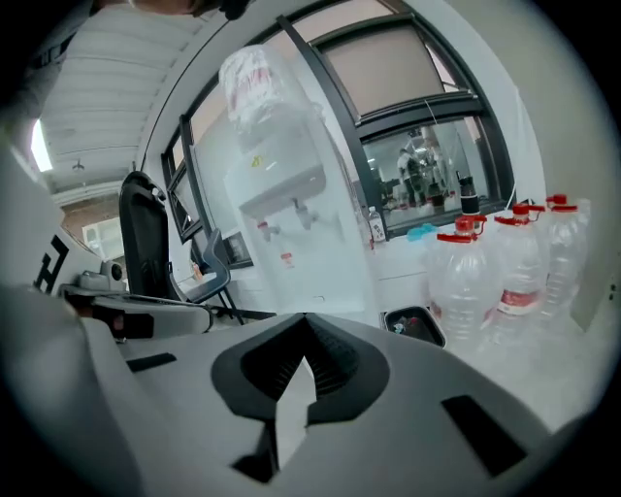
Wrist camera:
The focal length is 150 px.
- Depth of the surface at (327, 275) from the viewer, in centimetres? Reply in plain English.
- From the viewpoint of this photo, the surface at (327, 275) is 35.2 cm away.
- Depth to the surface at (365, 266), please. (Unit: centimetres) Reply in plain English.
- The estimated depth of the surface at (365, 266) from the camera is 28.3 cm.
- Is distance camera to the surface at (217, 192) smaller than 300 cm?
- Yes.
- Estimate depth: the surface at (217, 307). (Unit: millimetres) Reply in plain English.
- From the lens, the surface at (217, 307) is about 1397 mm away.
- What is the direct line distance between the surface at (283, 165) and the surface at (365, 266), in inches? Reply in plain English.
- The 3D distance between the surface at (283, 165) and the surface at (365, 266) comes to 10.4 in.
